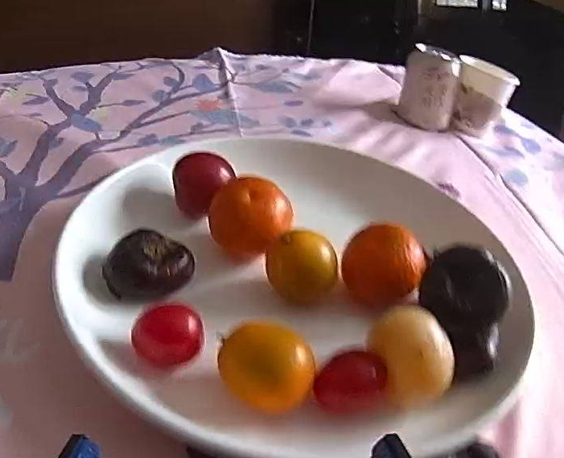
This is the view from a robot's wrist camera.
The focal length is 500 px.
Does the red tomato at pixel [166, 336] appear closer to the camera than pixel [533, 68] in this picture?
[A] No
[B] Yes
B
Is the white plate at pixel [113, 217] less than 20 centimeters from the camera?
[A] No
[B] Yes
A
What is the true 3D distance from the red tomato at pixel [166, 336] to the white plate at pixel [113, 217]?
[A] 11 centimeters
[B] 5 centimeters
A
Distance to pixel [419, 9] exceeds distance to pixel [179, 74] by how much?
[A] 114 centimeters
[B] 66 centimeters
B
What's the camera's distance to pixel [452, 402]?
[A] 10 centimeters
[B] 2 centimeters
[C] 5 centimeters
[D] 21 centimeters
D
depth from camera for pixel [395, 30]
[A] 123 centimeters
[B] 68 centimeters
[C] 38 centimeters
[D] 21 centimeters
A
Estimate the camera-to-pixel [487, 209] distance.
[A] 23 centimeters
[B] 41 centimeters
B
